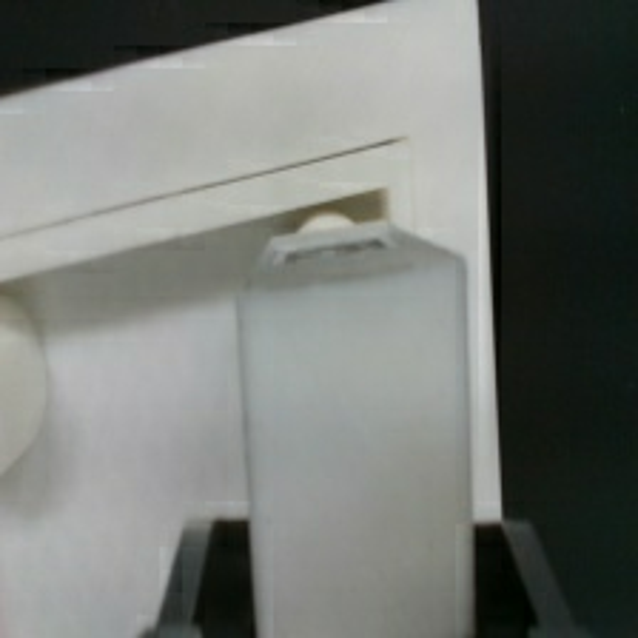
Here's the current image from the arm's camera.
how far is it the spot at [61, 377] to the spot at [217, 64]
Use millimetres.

87 mm.

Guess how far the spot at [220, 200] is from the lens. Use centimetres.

12.5 cm.

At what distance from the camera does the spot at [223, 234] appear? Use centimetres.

15.2 cm.

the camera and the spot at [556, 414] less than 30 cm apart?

Yes.

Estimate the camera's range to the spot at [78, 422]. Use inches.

6.2 in.

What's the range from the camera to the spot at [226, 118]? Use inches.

4.9 in.

